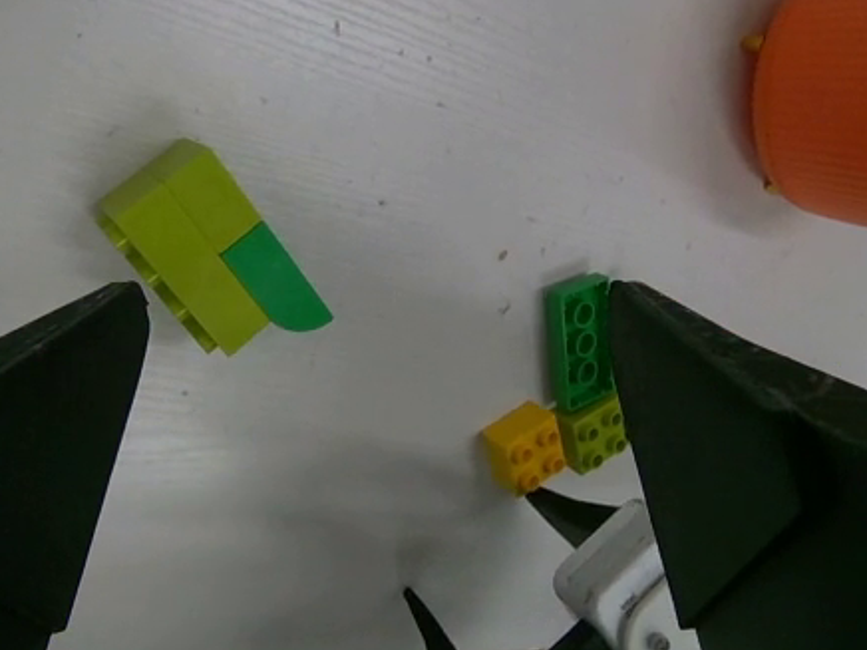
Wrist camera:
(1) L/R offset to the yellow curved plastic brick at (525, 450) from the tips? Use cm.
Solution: Probably 6.5 centimeters right.
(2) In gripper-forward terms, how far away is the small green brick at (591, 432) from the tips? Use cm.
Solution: Roughly 7.7 centimeters.
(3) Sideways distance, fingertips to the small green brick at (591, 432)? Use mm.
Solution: Close to 101 millimeters right.
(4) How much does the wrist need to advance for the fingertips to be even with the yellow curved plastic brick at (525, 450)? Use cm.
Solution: Roughly 6.4 centimeters.
